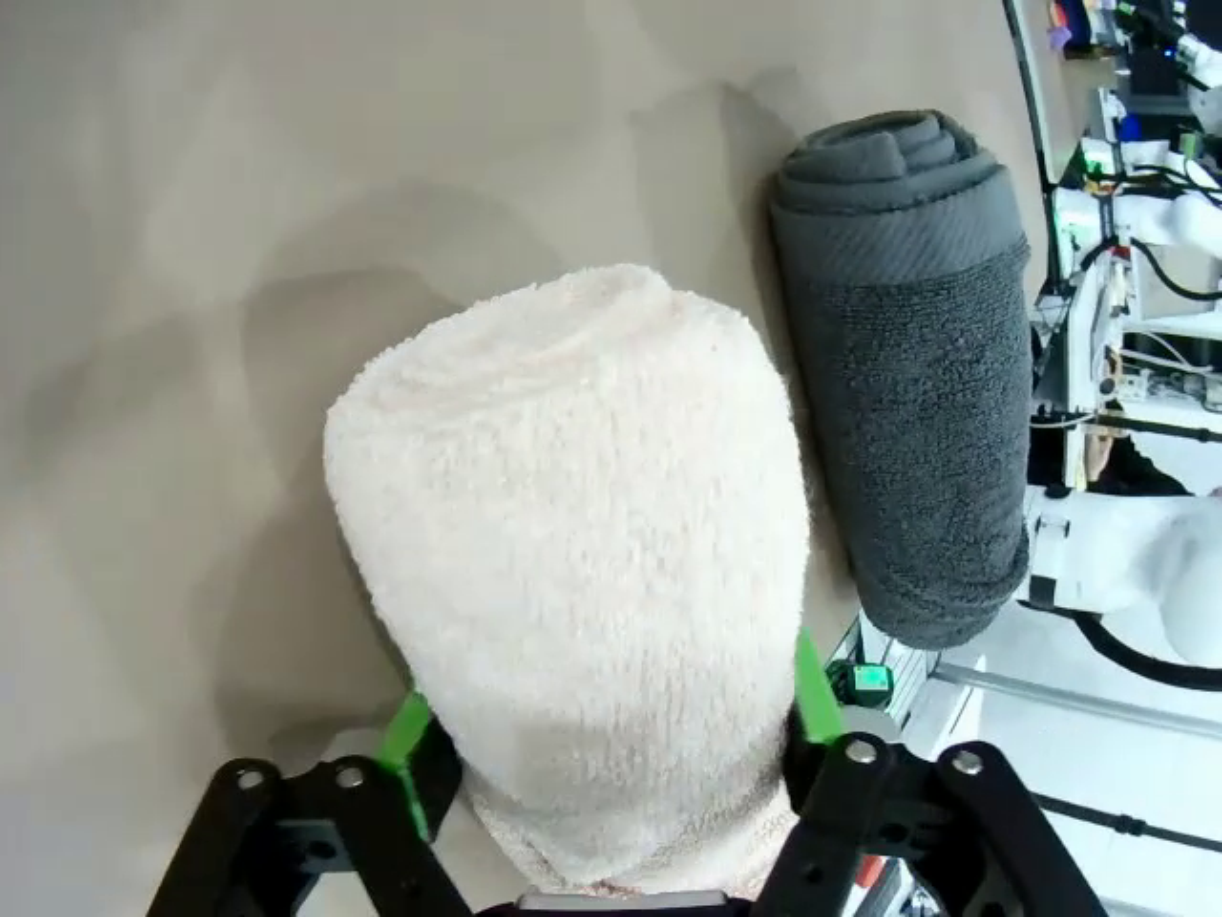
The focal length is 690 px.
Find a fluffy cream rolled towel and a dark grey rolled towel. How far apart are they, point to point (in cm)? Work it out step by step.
Fluffy cream rolled towel: at (594, 537), depth ≈ 9.3 cm
Dark grey rolled towel: at (907, 383), depth ≈ 19.2 cm
Gap in the image plane ≈ 9.7 cm
Depth gap = 19.2 - 9.3 = 9.9 cm
Distance = √(gap in the image plane² + depth gap²) = √(9.7² + 9.9²) = 13.9 cm
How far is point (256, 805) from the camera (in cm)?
8.5
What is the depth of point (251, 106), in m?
0.100
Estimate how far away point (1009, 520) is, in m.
0.221
